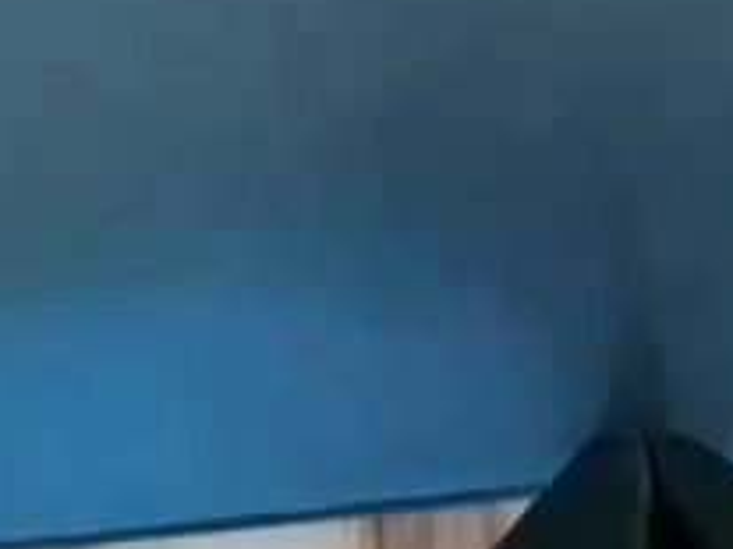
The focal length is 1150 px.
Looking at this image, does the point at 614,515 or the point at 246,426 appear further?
the point at 246,426

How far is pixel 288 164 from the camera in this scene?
113 millimetres

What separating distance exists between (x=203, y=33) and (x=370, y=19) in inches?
0.63

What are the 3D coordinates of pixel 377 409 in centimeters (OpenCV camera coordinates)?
(0.1, 1.3, 11.1)

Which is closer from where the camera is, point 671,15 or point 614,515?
point 614,515

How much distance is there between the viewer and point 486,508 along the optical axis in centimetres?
11.0

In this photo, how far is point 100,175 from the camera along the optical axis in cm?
11.5

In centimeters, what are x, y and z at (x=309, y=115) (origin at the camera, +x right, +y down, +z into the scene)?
(-0.5, -1.5, 11.4)

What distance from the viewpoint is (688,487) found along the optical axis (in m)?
0.088

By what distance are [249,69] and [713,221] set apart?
1.86 inches

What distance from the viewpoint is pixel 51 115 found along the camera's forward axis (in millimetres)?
116

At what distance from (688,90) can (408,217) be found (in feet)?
0.099

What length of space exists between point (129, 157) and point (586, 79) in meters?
0.044

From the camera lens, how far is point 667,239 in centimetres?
11.0

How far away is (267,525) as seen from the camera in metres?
0.111

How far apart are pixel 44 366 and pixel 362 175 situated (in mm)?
35

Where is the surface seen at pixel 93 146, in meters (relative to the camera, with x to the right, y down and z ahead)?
(-0.025, -0.012, 0.115)

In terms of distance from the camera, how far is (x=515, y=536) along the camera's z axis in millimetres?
81

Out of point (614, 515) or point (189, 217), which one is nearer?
point (614, 515)

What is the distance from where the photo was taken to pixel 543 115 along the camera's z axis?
0.111 m
